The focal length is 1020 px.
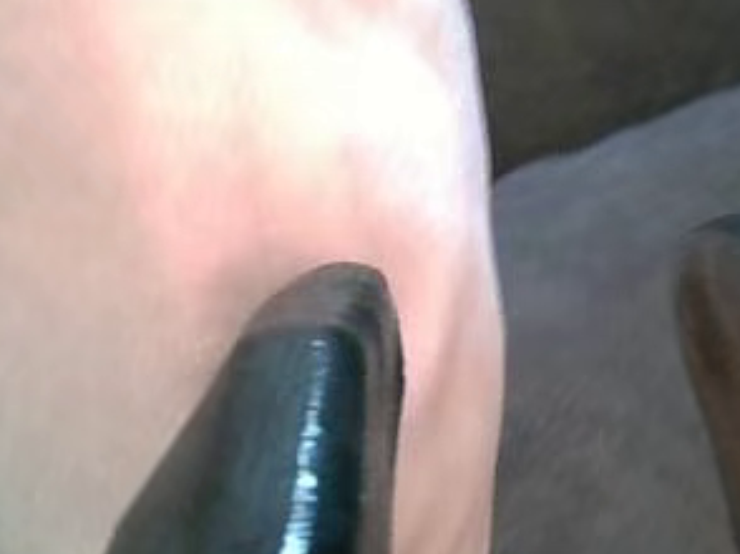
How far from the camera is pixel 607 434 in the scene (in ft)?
0.859

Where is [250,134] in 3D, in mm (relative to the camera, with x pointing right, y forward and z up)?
(-12, 108, 15)

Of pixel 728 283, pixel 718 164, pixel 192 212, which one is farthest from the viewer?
pixel 718 164

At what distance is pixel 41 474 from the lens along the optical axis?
112mm

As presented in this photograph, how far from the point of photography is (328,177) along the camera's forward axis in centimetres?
11.3

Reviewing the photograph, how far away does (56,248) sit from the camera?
0.106 meters

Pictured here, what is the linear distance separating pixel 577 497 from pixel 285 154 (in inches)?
6.67

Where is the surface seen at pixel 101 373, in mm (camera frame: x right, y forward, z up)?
(-27, 107, -10)

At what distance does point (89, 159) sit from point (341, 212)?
0.027 metres

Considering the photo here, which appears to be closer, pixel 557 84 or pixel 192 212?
pixel 192 212

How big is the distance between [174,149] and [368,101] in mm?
27

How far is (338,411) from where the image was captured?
0.067 metres

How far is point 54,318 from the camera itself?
0.107m

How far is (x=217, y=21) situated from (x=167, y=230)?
2.3 cm

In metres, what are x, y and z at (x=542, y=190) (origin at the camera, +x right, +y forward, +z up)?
(0.061, 0.351, 0.031)

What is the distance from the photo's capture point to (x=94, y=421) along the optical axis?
0.355 feet

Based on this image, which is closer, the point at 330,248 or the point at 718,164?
the point at 330,248

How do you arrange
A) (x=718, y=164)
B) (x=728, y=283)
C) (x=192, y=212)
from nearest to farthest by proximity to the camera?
(x=728, y=283), (x=192, y=212), (x=718, y=164)

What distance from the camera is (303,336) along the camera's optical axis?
7.6cm

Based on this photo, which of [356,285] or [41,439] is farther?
[41,439]

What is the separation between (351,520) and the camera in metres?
0.061
